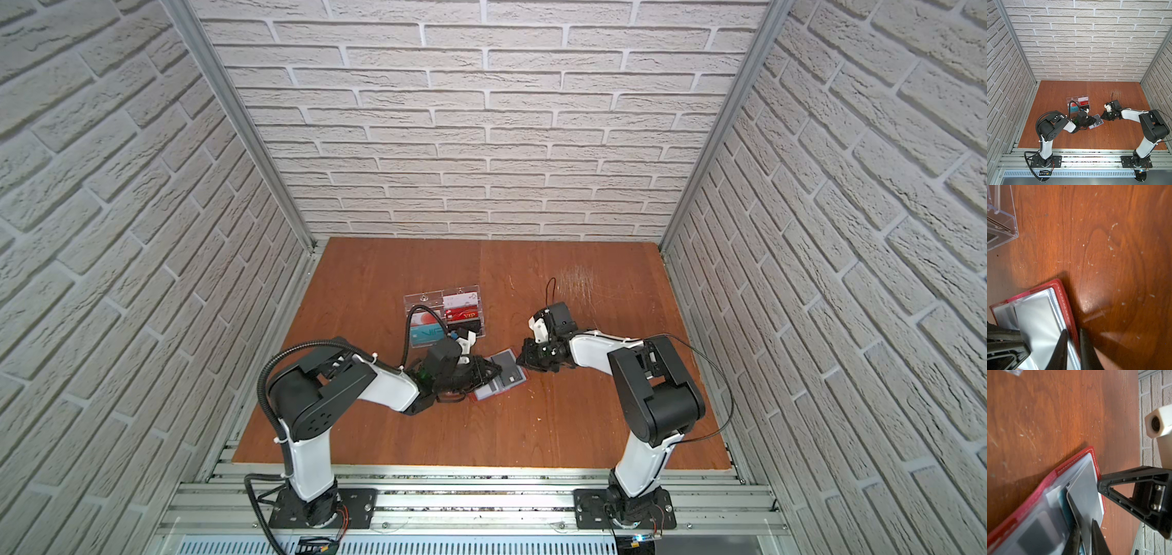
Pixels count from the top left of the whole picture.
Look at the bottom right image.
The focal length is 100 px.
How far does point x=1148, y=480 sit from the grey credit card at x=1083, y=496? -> 77 millimetres
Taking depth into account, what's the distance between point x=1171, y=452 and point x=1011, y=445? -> 170 millimetres
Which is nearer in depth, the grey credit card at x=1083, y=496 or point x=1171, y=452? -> The grey credit card at x=1083, y=496
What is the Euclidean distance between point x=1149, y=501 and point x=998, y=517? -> 139 millimetres
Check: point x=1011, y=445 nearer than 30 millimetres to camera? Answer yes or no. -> No
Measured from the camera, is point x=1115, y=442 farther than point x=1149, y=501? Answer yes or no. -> Yes
